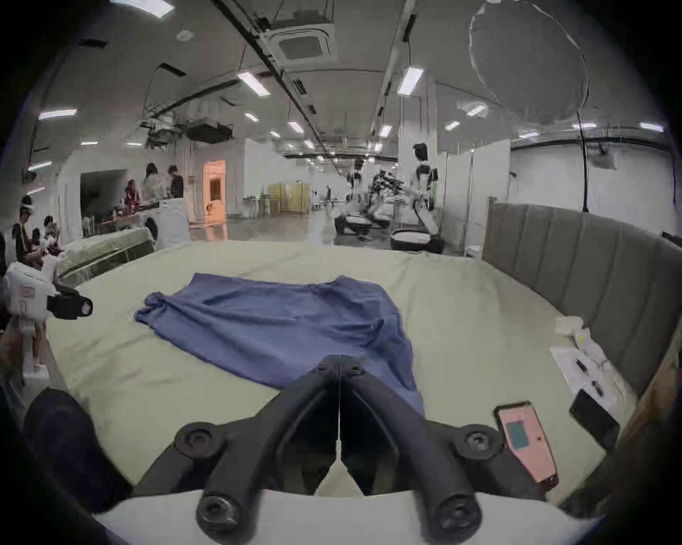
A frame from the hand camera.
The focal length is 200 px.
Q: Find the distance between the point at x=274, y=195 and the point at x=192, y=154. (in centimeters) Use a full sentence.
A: A straight line from the point at x=274, y=195 to the point at x=192, y=154 would be 384 cm long.
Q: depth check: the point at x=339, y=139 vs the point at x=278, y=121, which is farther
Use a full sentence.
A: Of the point at x=339, y=139 and the point at x=278, y=121, the more remote from the camera is the point at x=339, y=139.
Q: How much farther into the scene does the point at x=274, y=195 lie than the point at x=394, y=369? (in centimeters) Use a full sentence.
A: Behind the point at x=394, y=369, at a greater camera distance, sits the point at x=274, y=195, by 714 cm.
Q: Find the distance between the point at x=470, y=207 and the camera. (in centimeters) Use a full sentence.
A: From the viewpoint of this photo, the point at x=470, y=207 is 272 cm away.
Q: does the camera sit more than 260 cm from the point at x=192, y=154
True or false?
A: true
